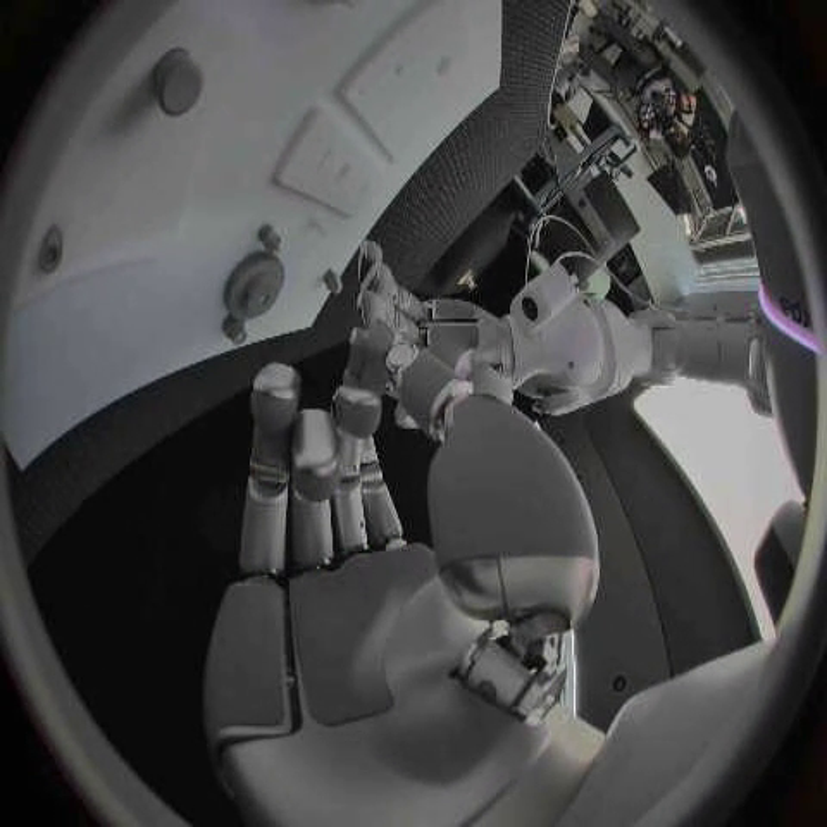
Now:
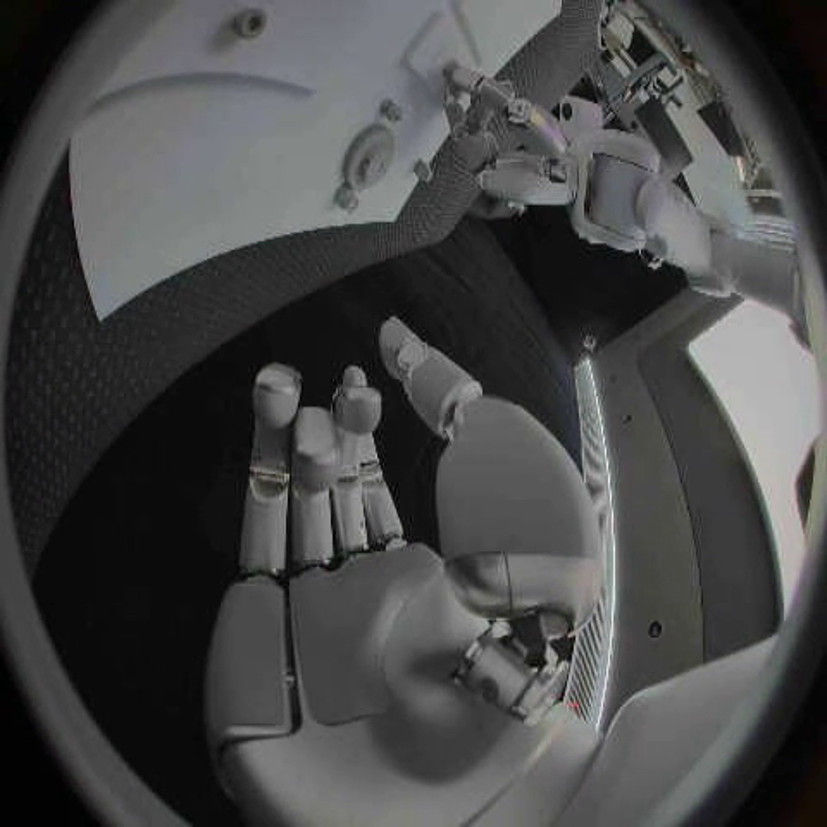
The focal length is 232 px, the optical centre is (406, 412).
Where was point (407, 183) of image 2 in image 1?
[317, 293]
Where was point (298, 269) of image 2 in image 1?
[200, 391]
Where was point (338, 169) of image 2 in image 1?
[220, 303]
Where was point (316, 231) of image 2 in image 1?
[211, 358]
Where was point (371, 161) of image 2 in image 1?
[251, 295]
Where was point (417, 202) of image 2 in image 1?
[338, 303]
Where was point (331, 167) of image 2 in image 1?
[211, 305]
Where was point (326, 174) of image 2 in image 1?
[206, 312]
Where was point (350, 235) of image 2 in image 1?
[256, 350]
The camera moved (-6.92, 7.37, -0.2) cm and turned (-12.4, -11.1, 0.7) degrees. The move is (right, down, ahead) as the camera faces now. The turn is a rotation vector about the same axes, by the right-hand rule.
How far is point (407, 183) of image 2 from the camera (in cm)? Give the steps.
Match in image 1: (317, 293)
Lens distortion: too large to triangulate
Estimated depth ≈ 27.6 cm
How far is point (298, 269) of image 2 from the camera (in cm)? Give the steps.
Match in image 1: (200, 391)
Lens distortion: too large to triangulate
Estimated depth ≈ 24.6 cm
